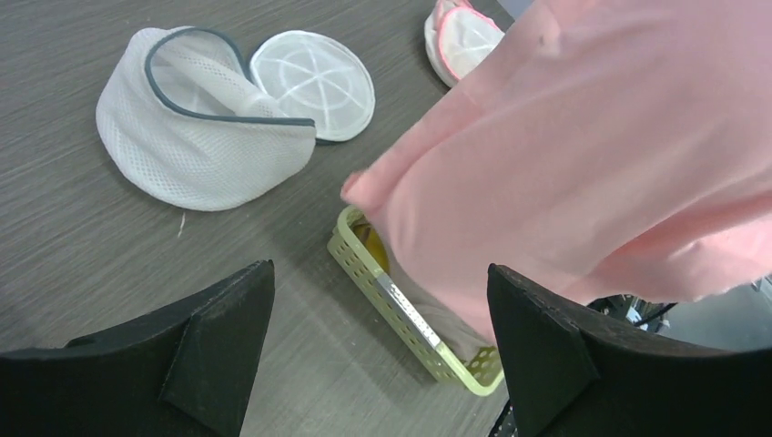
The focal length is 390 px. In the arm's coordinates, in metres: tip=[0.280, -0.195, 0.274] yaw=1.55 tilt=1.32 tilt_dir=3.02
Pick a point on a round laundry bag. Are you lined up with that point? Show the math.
Round laundry bag: pixel (309, 72)
Spot straight below the gripper: (279, 347)
Error right in the picture ≈ -0.005 m, after correcting for the viewing angle (in raw pixels, the point is right of the landing spot)
Error up in the picture ≈ 0.312 m
Picture right, in the arm's axes = (cos(yaw), sin(yaw)) = (cos(1.55), sin(1.55)) = (0.021, 1.000)
Picture up, in the arm's axes = (-sin(yaw), cos(yaw)) = (-1.000, 0.021)
Move = error right × picture right + error up × picture up = -0.005 × (0.021, 1.000) + 0.312 × (-1.000, 0.021) = (-0.312, 0.002) m
New position = tip + move = (0.280, -0.195) + (-0.312, 0.002) = (-0.032, -0.193) m
Distance to move = √((-0.312)² + 0.002²) = 0.312 m
Lined up (within 0.02 m)? 0.312 ≥ 0.02, so no
